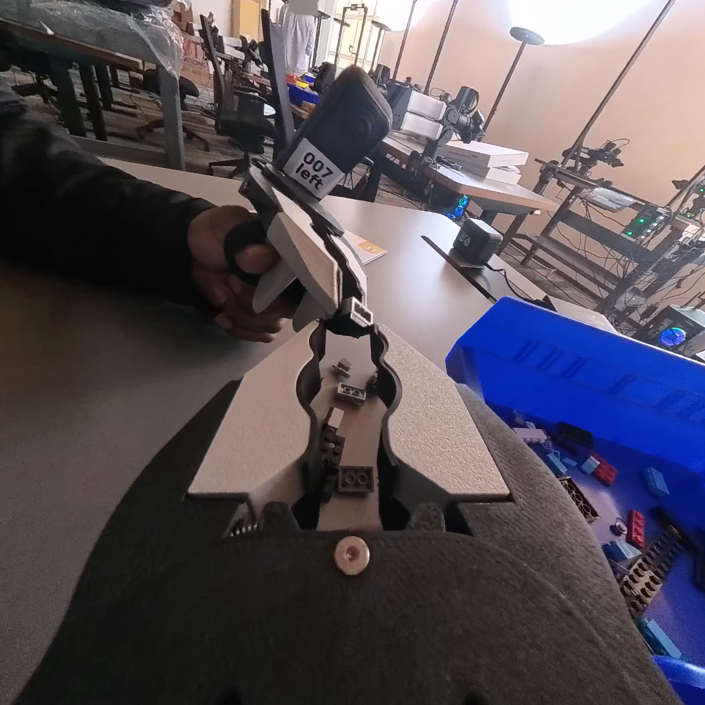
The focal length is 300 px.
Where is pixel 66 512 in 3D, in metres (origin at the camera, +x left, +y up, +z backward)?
(0.144, -0.081, -0.149)

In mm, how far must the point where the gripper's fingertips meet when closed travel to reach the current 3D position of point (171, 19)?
1960

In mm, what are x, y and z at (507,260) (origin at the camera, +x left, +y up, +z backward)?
(-1715, 1017, -3270)

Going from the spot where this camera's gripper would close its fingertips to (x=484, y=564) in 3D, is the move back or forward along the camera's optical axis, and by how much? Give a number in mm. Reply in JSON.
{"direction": "back", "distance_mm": 103}

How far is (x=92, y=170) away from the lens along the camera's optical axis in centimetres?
24.6

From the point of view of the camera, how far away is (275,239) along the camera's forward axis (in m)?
0.154

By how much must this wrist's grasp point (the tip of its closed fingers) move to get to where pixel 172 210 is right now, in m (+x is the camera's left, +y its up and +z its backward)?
(0.150, 0.105, -0.096)

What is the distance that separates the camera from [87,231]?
0.804 feet

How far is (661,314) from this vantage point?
80.70 inches

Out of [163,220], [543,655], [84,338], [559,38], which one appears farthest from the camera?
[559,38]

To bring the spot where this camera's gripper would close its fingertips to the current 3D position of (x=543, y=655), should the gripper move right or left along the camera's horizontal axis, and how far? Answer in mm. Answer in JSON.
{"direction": "right", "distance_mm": 28}

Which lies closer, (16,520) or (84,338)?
(16,520)

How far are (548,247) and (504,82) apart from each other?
7.139ft

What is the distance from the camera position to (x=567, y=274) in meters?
3.216

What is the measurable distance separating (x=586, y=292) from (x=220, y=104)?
152.30 inches

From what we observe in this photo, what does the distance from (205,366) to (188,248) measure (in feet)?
0.324

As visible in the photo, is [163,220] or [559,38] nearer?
[163,220]

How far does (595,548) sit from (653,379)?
0.294 metres

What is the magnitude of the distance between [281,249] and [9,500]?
0.183 metres

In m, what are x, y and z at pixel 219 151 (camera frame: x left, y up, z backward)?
(1.444, 2.176, -3.208)

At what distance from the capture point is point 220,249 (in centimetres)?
22.3

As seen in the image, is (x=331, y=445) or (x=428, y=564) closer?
(x=428, y=564)

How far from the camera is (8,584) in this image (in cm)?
12.7

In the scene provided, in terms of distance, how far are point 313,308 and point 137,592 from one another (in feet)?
0.538

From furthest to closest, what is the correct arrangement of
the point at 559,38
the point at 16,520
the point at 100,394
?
the point at 559,38, the point at 100,394, the point at 16,520

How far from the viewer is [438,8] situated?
373.9 centimetres

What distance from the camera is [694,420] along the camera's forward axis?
27.2 centimetres
